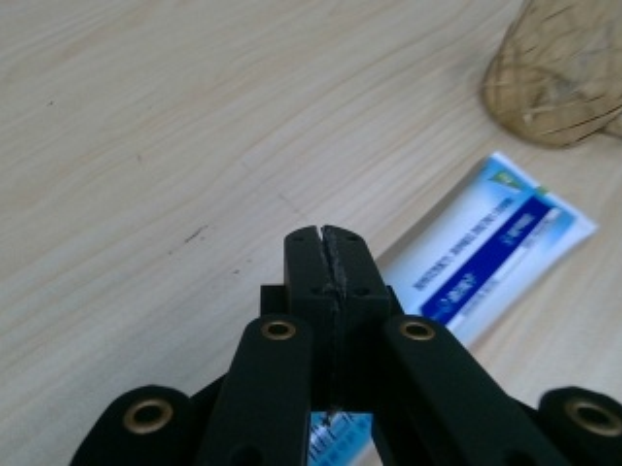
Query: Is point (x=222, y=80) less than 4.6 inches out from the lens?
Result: No
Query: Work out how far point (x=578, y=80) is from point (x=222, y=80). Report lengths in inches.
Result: 7.2 inches
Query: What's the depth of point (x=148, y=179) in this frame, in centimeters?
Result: 19.9 centimeters
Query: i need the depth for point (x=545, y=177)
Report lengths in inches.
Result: 9.2 inches
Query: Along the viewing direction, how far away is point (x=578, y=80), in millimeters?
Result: 214 millimeters
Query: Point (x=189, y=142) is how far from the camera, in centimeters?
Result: 21.3 centimeters
